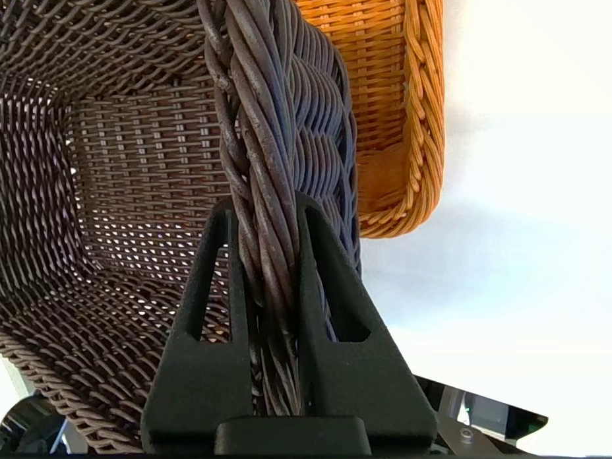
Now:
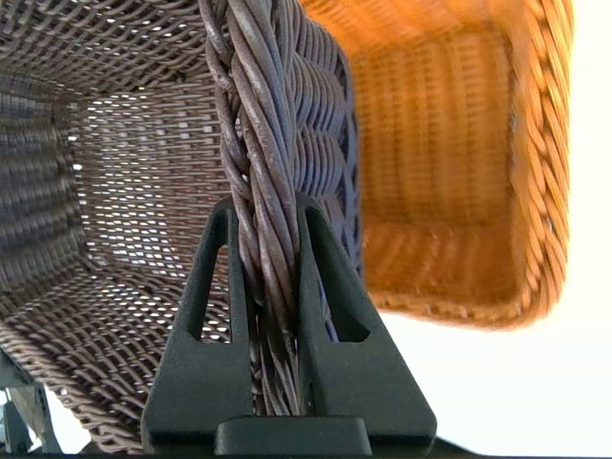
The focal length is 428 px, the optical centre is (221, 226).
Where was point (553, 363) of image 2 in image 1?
[442, 277]
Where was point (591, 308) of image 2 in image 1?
[471, 224]
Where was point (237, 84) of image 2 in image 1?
moved
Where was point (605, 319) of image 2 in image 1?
[481, 232]
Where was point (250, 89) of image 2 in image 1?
moved
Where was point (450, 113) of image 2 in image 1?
[352, 45]
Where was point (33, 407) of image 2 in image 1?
out of view
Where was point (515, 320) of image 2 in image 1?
[401, 224]
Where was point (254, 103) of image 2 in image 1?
moved
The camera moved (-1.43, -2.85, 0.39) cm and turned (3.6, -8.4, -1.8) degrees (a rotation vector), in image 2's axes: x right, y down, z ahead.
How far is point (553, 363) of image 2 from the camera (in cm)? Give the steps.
Match in image 1: (442, 277)
Lens distortion: small
Without the rotation = (442, 277) rotated by (-3.6, 8.4, 1.8) degrees = (529, 319)
Parallax in y = 319 - 363 = -44 px
Pixels from centre = 319 - 226 = 93 px
Depth = (focal length * move down - pixels from centre * move ahead) / parallax = (428 * (-2.85) - 93 * 0.39) / (-44) = (-1219.8 - 36.27) / (-44) = -1256.07 / (-44) = 28.5 cm
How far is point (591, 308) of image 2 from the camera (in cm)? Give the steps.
Match in image 1: (471, 224)
Lens distortion: small
Without the rotation = (471, 224) rotated by (-3.6, 8.4, 1.8) degrees = (564, 262)
Parallax in y = 262 - 308 = -46 px
Pixels from centre = 262 - 226 = 36 px
Depth = (focal length * move down - pixels from centre * move ahead) / parallax = (428 * (-2.85) - 36 * 0.39) / (-46) = (-1219.8 - 14.04) / (-46) = -1233.84 / (-46) = 26.8 cm
